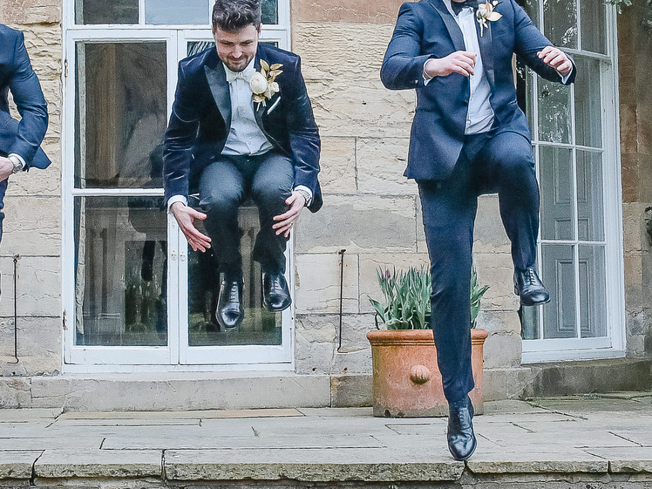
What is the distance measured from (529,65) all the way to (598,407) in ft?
10.1

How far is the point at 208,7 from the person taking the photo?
25.7 ft

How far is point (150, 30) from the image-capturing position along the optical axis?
7793mm

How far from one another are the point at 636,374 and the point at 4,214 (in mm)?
3951

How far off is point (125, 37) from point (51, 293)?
142 cm

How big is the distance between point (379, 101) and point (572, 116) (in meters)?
1.62

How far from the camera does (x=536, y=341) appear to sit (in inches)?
346

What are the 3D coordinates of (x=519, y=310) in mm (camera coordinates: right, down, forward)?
(1085, 367, 8429)

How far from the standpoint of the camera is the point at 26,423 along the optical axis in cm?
695

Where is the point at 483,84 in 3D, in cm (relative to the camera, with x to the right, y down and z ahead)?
(55, -56, 520)

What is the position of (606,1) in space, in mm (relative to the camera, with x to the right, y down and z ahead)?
(1643, -1428, 8641)

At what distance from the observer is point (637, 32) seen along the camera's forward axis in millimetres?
9135

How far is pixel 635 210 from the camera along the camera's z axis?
9.12 m

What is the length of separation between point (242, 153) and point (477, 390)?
2.54 meters

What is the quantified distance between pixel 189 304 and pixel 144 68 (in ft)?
4.24

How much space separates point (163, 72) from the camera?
787 cm

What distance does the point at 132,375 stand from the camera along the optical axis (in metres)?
7.76

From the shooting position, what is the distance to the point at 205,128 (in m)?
5.48
